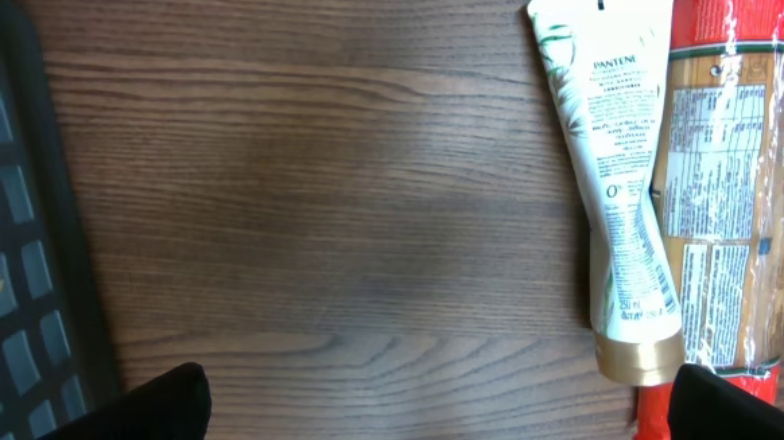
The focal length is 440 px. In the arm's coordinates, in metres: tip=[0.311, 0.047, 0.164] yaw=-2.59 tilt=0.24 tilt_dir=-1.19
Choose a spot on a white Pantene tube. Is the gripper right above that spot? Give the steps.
White Pantene tube: pixel (602, 30)
Where the gripper would land: (419, 227)
Error right in the image: about 0.092 m
Error up in the image: about 0.108 m
Image right, in the arm's axes = (cos(yaw), sin(yaw)) = (cos(-2.59), sin(-2.59)) = (-0.852, -0.524)
Image up, in the arm's axes = (-sin(yaw), cos(yaw)) = (0.524, -0.852)
Move = error right * image right + error up * image up = 0.092 * (-0.852, -0.524) + 0.108 * (0.524, -0.852) = (-0.022, -0.140) m
New position = tip + move = (0.311, 0.047) + (-0.022, -0.140) = (0.289, -0.093) m
Distance to move = sqrt((-0.022)^2 + (-0.140)^2) = 0.142 m
Lined up (within 0.02 m)? 0.142 >= 0.02, so no
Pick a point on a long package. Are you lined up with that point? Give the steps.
Long package: pixel (749, 35)
Where the gripper would land: (419, 227)
Error right in the image: about 0.165 m
Error up in the image: about 0.106 m
Image right, in the arm's axes = (cos(yaw), sin(yaw)) = (cos(-2.59), sin(-2.59)) = (-0.852, -0.524)
Image up, in the arm's axes = (-sin(yaw), cos(yaw)) = (0.524, -0.852)
Move = error right * image right + error up * image up = 0.165 * (-0.852, -0.524) + 0.106 * (0.524, -0.852) = (-0.085, -0.177) m
New position = tip + move = (0.311, 0.047) + (-0.085, -0.177) = (0.226, -0.130) m
Distance to move = sqrt((-0.085)^2 + (-0.177)^2) = 0.196 m
Lined up (within 0.02 m)? 0.196 >= 0.02, so no
